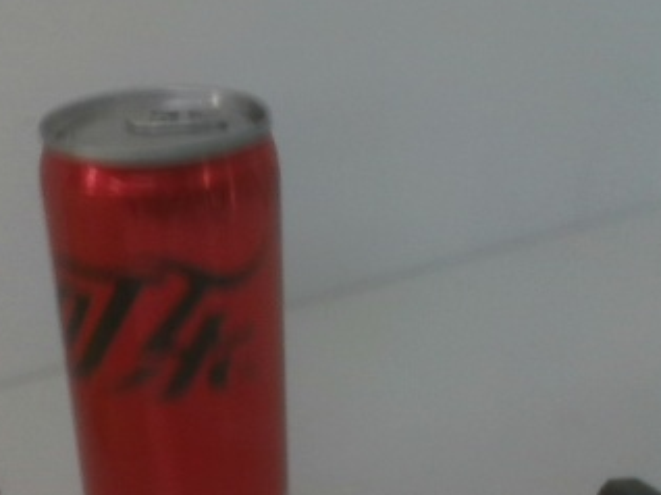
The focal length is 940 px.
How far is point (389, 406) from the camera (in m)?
0.39
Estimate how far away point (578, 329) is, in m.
0.45
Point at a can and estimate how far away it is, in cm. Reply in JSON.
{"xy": [169, 360], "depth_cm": 21.2}
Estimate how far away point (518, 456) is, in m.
0.36
